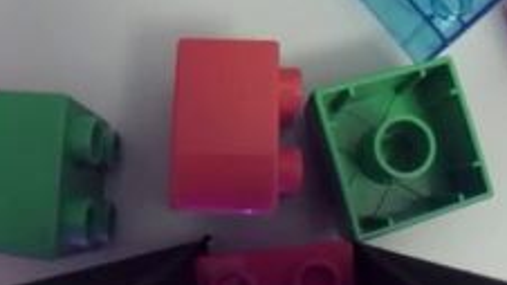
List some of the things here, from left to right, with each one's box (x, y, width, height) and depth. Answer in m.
1. red toy brick: [170, 38, 133, 175]; 0.091 m
2. green toy brick: [310, 58, 181, 182]; 0.106 m

